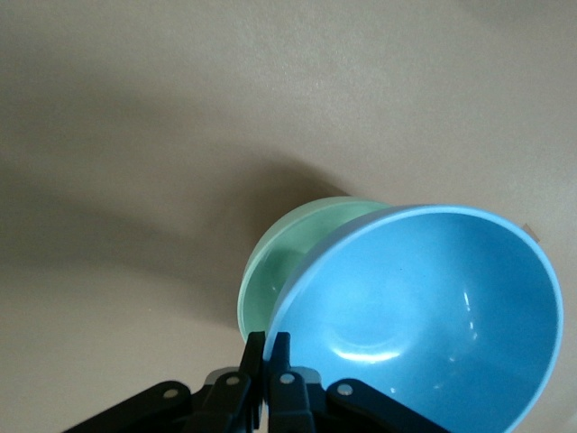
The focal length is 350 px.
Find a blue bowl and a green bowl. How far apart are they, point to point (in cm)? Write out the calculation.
Blue bowl: at (424, 324), depth: about 18.2 cm
Green bowl: at (279, 262), depth: about 21.7 cm
Difference across the image: about 8.2 cm
Depth difference = 21.7 - 18.2 = 3.5 cm
Distance = sqrt(difference across the image^2 + depth difference^2) = sqrt(8.2^2 + 3.5^2) = 8.9 cm
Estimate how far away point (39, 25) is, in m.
0.176
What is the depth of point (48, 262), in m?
0.223
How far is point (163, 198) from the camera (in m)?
0.224
